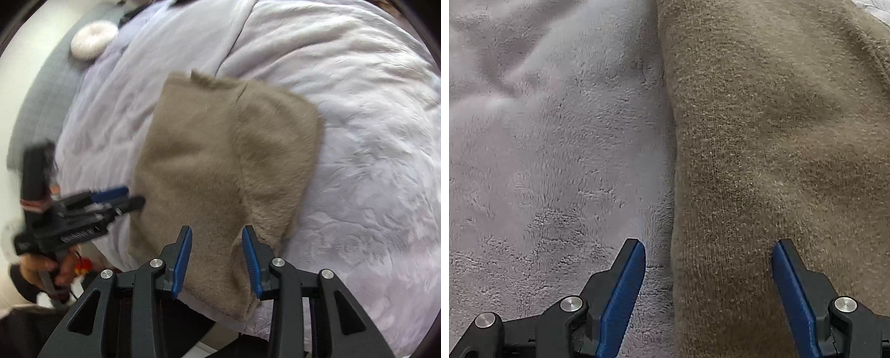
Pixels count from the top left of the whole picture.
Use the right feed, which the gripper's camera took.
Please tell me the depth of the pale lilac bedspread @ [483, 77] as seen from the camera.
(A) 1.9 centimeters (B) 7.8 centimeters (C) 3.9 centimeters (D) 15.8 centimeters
D
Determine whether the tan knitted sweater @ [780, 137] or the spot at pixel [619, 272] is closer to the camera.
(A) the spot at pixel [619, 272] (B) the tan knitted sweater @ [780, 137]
A
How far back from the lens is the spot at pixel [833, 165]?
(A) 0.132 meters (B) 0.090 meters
A
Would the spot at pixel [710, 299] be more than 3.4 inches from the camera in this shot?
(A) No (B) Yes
B
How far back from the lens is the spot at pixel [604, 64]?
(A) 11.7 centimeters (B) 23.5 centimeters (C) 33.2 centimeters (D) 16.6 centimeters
D
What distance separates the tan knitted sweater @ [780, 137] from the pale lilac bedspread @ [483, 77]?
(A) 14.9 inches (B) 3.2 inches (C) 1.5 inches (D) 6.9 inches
D
